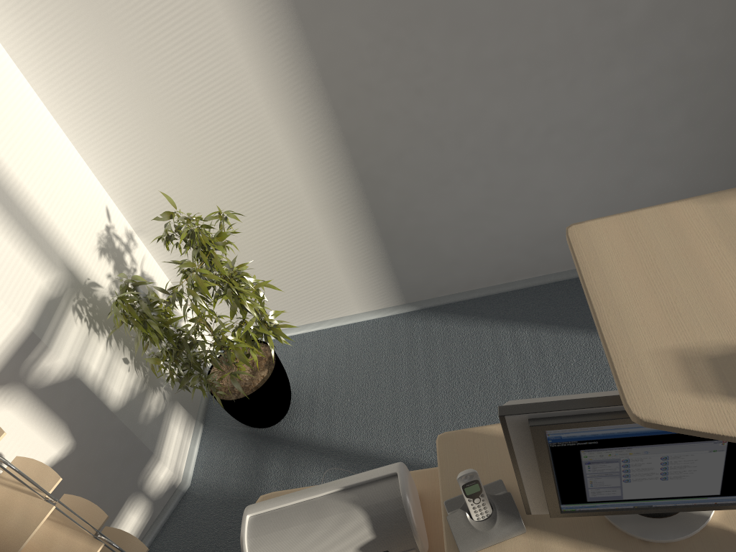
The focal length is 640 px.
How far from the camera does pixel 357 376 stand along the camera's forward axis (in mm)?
2975

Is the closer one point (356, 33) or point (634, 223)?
point (634, 223)

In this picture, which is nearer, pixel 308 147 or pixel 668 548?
pixel 668 548

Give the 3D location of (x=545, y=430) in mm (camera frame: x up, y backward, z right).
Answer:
(-262, -1084, 301)

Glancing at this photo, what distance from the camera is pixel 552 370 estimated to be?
8.80ft

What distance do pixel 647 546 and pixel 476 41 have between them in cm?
170

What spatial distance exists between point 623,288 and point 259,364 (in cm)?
203

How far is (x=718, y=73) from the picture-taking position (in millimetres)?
2339

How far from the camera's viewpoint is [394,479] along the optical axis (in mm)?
1553

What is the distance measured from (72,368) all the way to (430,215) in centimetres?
155

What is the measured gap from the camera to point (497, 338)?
9.48 ft

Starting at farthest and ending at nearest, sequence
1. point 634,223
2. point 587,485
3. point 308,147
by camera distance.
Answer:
point 308,147 → point 587,485 → point 634,223

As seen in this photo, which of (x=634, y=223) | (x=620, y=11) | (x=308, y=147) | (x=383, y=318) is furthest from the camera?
(x=383, y=318)

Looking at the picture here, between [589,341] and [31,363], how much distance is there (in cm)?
216

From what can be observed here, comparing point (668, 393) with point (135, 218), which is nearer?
point (668, 393)

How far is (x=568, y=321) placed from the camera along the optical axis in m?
2.84

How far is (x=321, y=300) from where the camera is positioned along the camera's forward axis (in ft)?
10.4

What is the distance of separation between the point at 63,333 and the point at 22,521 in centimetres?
69

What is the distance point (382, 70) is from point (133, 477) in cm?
188

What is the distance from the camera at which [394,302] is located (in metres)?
3.17

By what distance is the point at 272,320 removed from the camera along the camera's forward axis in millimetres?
2605

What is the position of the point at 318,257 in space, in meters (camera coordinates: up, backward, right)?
(0.09, -2.97, -0.23)

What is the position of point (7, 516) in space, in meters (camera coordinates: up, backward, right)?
(-0.69, -1.83, -1.03)
